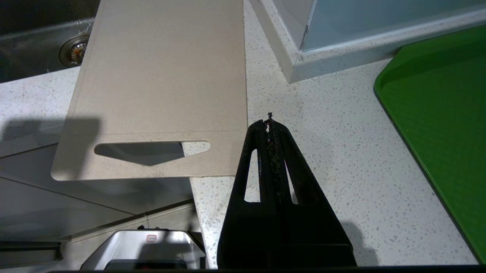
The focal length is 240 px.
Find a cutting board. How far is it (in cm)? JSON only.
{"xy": [163, 76], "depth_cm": 36.4}
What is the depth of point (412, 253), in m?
0.255
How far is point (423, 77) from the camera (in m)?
0.352
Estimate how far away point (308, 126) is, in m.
0.328
